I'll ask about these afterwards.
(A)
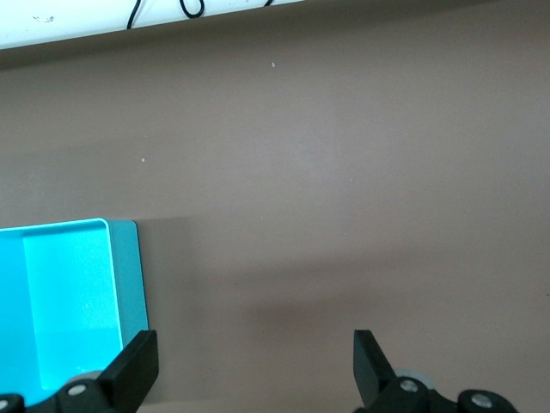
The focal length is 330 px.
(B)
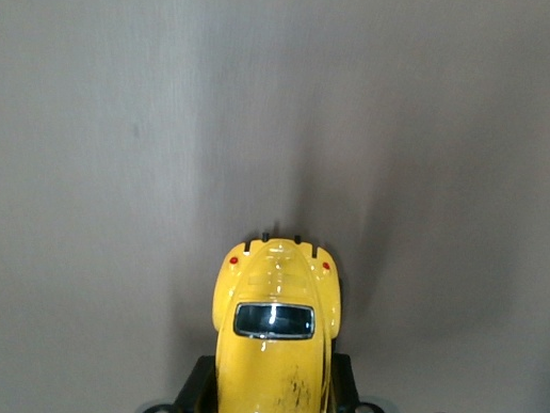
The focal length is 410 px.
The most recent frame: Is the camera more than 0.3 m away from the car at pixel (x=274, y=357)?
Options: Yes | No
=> No
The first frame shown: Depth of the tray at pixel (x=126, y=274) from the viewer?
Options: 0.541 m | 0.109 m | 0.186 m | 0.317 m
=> 0.541 m
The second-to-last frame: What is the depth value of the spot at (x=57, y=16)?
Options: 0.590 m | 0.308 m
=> 0.590 m
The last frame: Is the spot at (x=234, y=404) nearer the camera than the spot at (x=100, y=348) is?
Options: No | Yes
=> Yes
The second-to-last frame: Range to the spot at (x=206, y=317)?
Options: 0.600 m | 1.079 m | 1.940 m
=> 0.600 m
